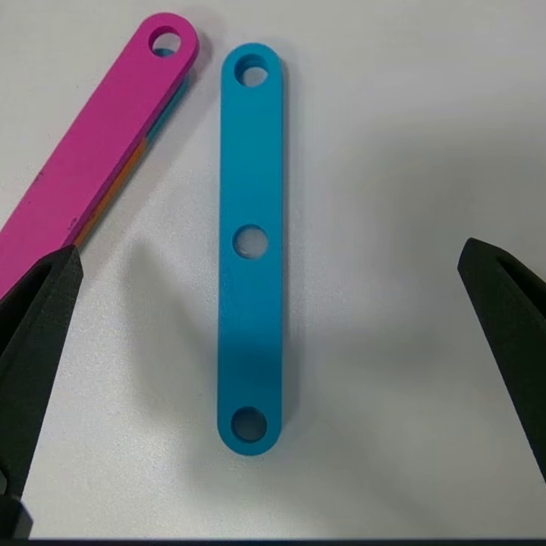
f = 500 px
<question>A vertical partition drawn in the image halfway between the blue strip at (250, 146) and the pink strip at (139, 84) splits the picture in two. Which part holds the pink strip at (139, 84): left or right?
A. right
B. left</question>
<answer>B.</answer>
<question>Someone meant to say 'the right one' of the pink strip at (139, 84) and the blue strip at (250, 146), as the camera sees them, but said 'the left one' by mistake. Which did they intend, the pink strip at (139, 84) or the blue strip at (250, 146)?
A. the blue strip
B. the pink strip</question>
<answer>A.</answer>
